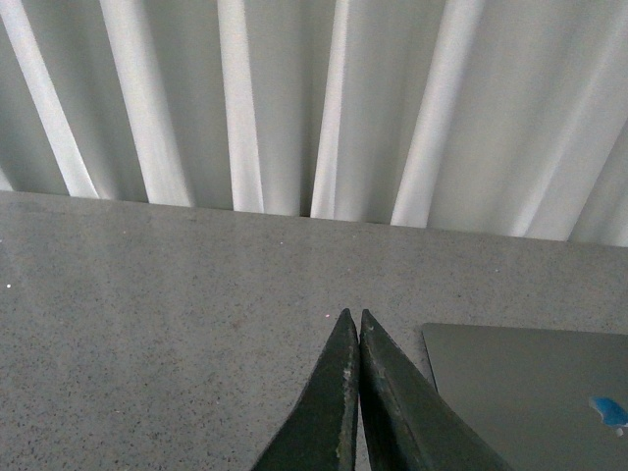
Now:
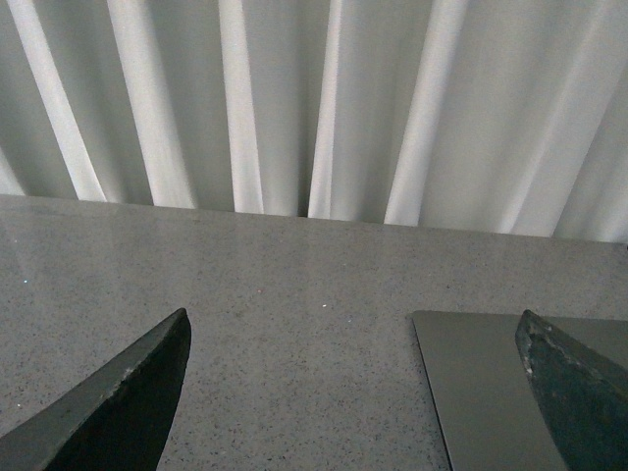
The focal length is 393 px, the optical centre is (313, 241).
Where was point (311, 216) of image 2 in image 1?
[314, 215]
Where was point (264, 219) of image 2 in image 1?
[264, 219]
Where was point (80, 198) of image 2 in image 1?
[72, 194]
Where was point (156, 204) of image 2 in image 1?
[151, 201]
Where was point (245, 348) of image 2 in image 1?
[242, 364]
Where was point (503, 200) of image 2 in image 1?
[518, 201]
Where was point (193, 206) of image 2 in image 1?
[190, 204]
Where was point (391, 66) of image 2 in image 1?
[401, 57]
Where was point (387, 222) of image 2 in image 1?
[394, 222]
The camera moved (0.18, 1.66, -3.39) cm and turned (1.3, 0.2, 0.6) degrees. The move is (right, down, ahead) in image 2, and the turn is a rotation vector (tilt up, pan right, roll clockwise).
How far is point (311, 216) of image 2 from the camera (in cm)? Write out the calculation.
In image 1: (314, 215)
Lens distortion: small
Corrected for the turn = (314, 215) rotated by (-1.3, -0.2, -0.6) degrees = (312, 224)
Parallax in y = 224 - 216 = 8 px, too small to triangulate
Depth by eye ≈ 67.6 cm
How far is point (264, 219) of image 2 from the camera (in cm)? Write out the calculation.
In image 1: (264, 219)
Lens distortion: small
Corrected for the turn = (264, 219) rotated by (-1.3, -0.2, -0.6) degrees = (262, 228)
Parallax in y = 228 - 219 = 9 px, too small to triangulate
Depth by eye ≈ 66.3 cm
